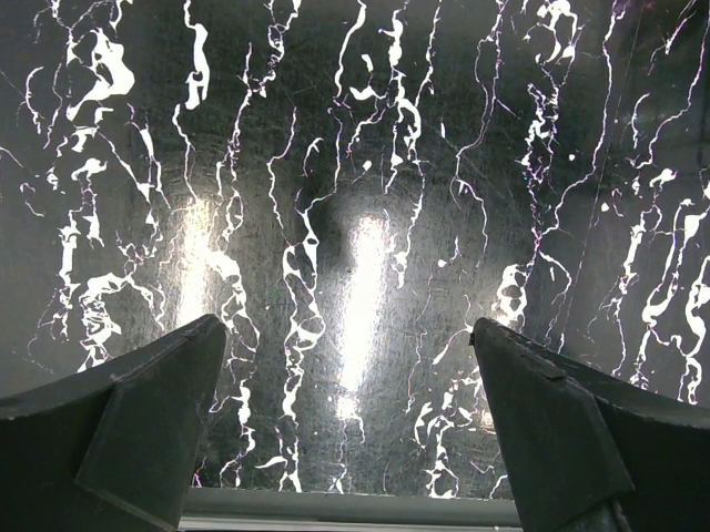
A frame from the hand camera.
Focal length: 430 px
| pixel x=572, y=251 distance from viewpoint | 34 cm. |
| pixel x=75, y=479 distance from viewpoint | 7 cm. |
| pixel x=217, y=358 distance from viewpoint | 14 cm. |
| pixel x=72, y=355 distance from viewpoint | 30 cm. |
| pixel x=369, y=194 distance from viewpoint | 31 cm. |
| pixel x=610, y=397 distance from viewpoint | 8 cm. |
